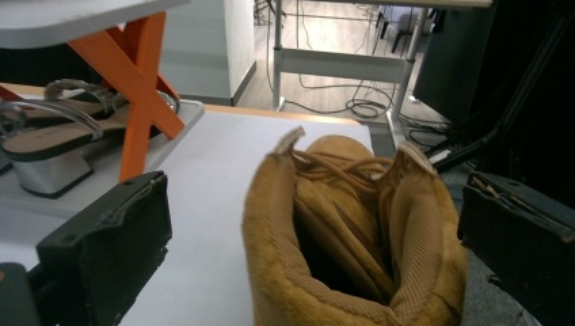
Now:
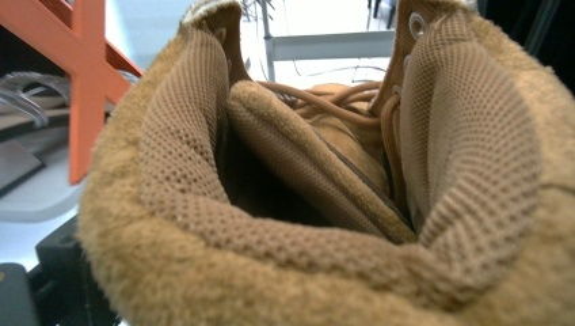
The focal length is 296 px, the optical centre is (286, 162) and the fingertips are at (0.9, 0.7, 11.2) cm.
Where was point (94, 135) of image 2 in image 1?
[141, 152]
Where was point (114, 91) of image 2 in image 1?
[159, 115]
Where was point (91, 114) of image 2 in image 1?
[141, 135]
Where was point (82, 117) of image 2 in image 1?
[134, 137]
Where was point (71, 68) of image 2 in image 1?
[131, 97]
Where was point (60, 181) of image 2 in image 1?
[103, 183]
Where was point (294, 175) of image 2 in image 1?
[327, 244]
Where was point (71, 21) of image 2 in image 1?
[135, 56]
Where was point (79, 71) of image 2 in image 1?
[136, 100]
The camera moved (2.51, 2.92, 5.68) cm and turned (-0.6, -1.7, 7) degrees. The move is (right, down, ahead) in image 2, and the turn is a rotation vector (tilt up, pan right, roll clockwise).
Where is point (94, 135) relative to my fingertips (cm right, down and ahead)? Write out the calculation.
Same point in image 1: (141, 152)
Lens distortion: small
With the camera's turn undone = (141, 152) rotated by (0.6, 1.7, -7) degrees = (151, 166)
Disparity in x = 151 - 94 = 57 px
Pixels from centre = 151 - 286 = -135 px
Depth = (focal length * move right - pixels from centre * move ahead) / disparity = (296 * 2.51 - (-135) * 5.68) / 57 = (742.96 - (-766.8)) / 57 = 1509.76 / 57 = 26.5 cm
Right of the camera ≈ -17.4 cm
Down from the camera ≈ -2.5 cm
Offset = (right, down, depth) - fingertips = (-17.4, -2.5, 26.5) - (0.9, 0.7, 11.2) = (-18.3, -3.2, 15.3) cm
Is that point where the fingertips would close? no
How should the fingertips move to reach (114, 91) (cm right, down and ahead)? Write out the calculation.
Same point in image 1: (159, 115)
Lens distortion: small
With the camera's turn undone = (159, 115) rotated by (0.6, 1.7, -7) degrees = (164, 128)
Disparity in x = 164 - 114 = 50 px
Pixels from centre = 164 - 286 = -122 px
Depth = (focal length * move right - pixels from centre * move ahead) / disparity = (296 * 2.51 - (-122) * 5.68) / 50 = (742.96 - (-692.96)) / 50 = 1435.92 / 50 = 28.7 cm
Right of the camera ≈ -16.8 cm
Down from the camera ≈ -7.0 cm
Offset = (right, down, depth) - fingertips = (-16.8, -7.0, 28.7) - (0.9, 0.7, 11.2) = (-17.7, -7.7, 17.5) cm
Is that point where the fingertips would close? no
